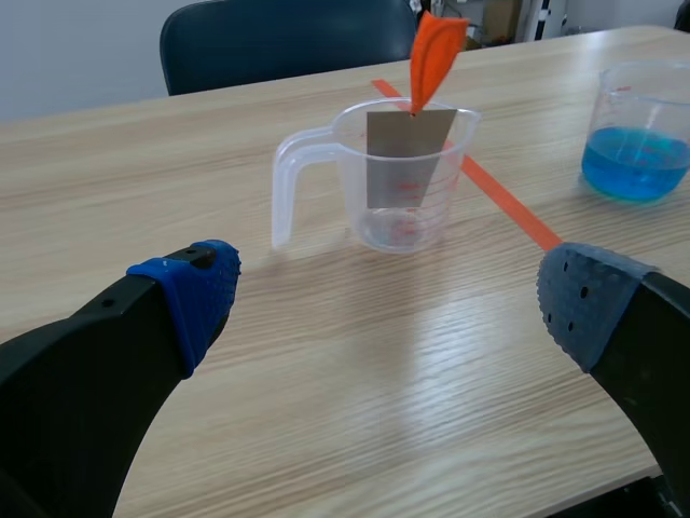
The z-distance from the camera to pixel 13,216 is 14.8 inches.
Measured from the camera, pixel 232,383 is 9.4 inches away.
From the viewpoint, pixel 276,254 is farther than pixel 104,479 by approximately 9.7 inches.
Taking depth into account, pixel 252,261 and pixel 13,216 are 9.4 inches apart.
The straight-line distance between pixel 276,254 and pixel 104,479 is 9.9 inches.
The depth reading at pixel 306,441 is 8.4 inches.
